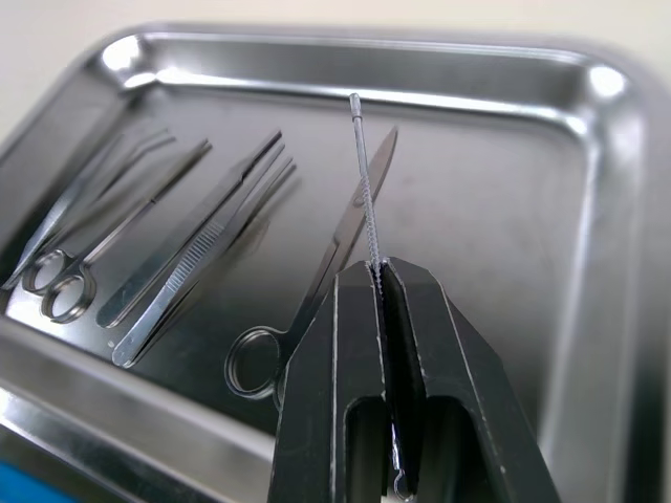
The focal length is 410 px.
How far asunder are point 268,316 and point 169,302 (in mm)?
48

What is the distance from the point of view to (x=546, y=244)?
6.07 inches

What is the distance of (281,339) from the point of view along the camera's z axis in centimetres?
15.4

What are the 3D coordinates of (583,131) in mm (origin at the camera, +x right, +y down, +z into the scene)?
(109, -51, 176)

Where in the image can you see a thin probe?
(365,178)

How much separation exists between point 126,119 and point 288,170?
0.399 ft

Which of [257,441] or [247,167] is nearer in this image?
[257,441]

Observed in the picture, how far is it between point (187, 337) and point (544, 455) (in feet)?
0.435

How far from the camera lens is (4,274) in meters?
0.197

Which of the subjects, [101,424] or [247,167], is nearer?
[101,424]

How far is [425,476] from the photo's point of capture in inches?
2.40

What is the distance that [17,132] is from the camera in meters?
0.222

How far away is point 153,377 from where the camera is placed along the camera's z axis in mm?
158

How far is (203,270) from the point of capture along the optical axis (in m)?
0.181

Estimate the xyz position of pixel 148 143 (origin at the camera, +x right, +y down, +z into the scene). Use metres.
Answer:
(-0.110, -0.062, 0.240)

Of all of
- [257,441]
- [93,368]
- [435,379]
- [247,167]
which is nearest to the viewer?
[435,379]

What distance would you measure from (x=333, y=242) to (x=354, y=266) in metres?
0.087

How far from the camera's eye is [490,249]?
6.20 inches
